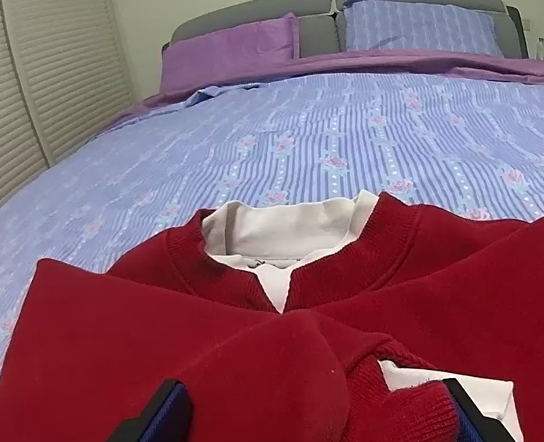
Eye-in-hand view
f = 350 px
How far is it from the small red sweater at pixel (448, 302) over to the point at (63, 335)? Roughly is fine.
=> 20 centimeters
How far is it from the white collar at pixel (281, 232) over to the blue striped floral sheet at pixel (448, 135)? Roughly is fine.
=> 24 centimeters
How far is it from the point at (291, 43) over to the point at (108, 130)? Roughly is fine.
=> 90 centimeters
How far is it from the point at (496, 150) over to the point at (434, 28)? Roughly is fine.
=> 132 centimeters
